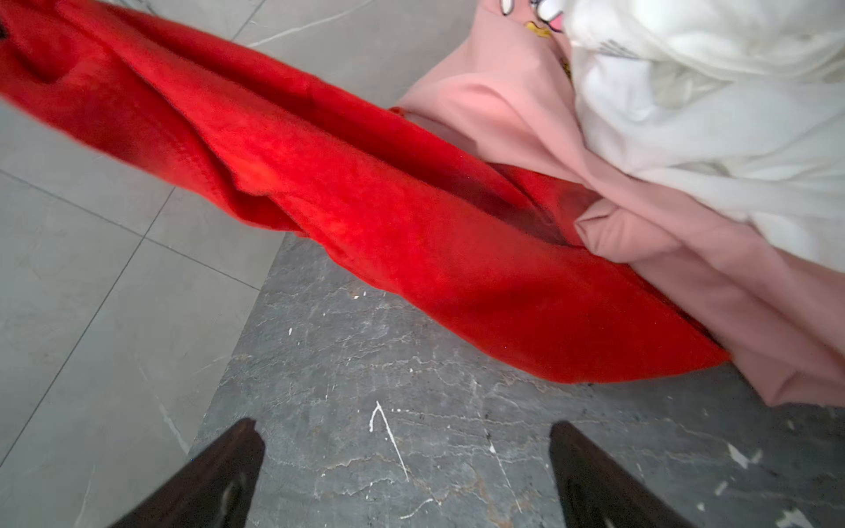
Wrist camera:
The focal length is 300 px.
Prompt: Would a person facing the camera need to reach to their right to get the white garment @ [743, 141]?
Response: no

Prompt: Does a leftward nudge carry the white garment @ [743, 141] toward the centre or away from the centre of the image?
Response: toward the centre

